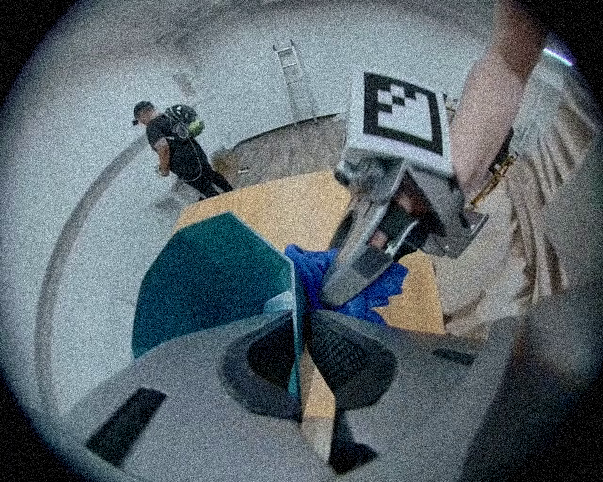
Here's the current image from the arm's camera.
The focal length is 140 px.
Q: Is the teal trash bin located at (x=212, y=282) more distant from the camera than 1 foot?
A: No
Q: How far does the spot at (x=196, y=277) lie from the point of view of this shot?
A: The depth is 0.5 feet.
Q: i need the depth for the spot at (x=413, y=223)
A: Roughly 0.3 feet from the viewpoint.
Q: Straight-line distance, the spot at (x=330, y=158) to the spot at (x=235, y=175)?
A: Best guess: 5.8 feet.
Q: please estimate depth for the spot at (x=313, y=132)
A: The camera is 8.7 feet from the spot at (x=313, y=132).
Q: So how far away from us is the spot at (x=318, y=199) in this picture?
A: 1.7 feet from the camera.
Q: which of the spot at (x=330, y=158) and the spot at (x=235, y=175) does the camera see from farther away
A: The spot at (x=235, y=175) is further away.
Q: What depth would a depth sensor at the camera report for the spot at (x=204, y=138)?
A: 7.3 feet or so.
